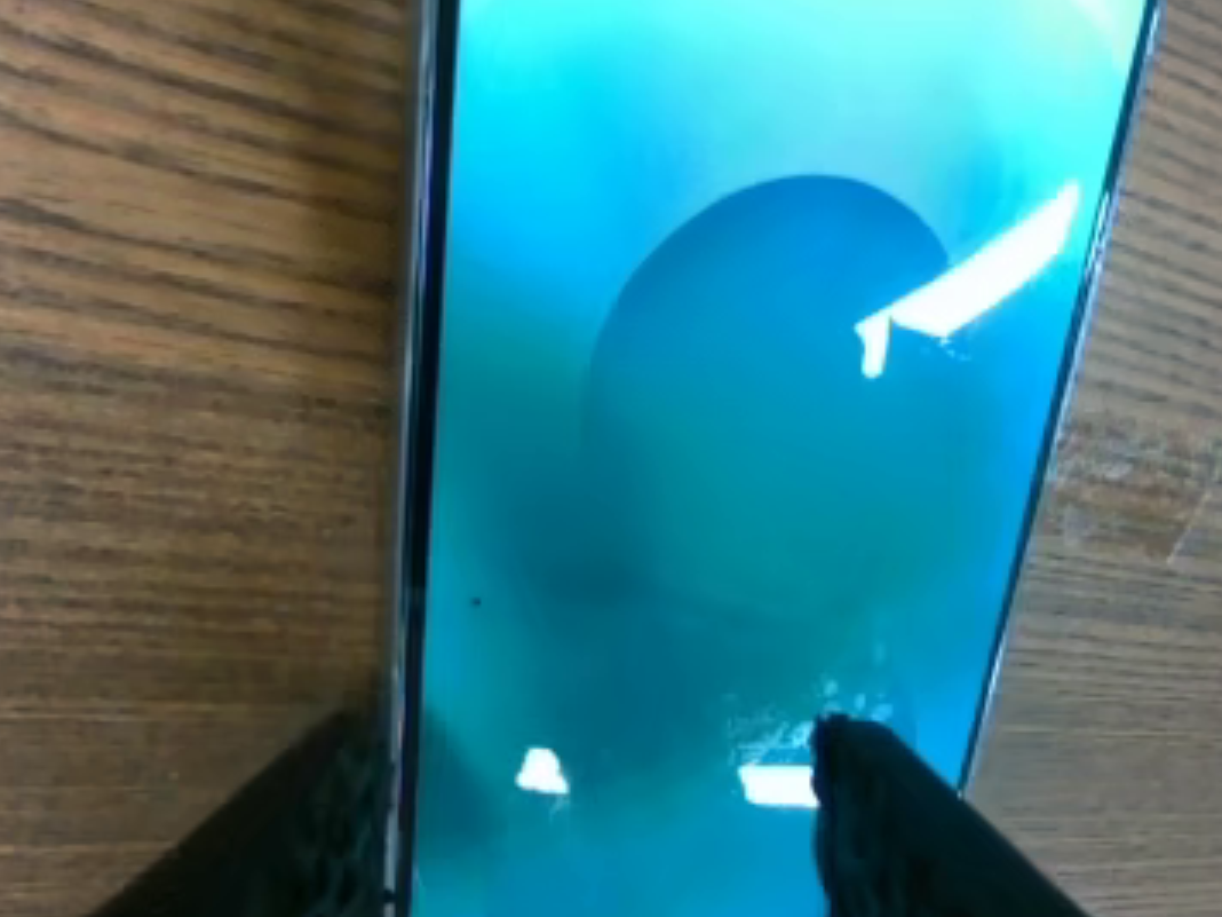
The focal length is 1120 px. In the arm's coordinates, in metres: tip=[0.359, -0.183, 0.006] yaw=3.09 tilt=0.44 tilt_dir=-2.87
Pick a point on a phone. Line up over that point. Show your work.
Phone: pixel (791, 39)
Spot straight below the gripper: (565, 710)
Gap right in the picture ≈ 0.019 m
Gap up in the picture ≈ 0.060 m
Picture right, in the arm's axes = (cos(yaw), sin(yaw)) = (cos(3.09), sin(3.09)) = (-0.999, 0.052)
Picture up, in the arm's axes = (-sin(yaw), cos(yaw)) = (-0.052, -0.999)
Move = gap right × picture right + gap up × picture up = 0.019 × (-0.999, 0.052) + 0.060 × (-0.052, -0.999) = (-0.022, -0.059) m
New position = tip + move = (0.359, -0.183) + (-0.022, -0.059) = (0.337, -0.242) m
Length of the move = √((-0.022)² + (-0.059)²) = 0.063 m
Lined up before moving (within 0.02 m)? 0.063 ≥ 0.02, so no
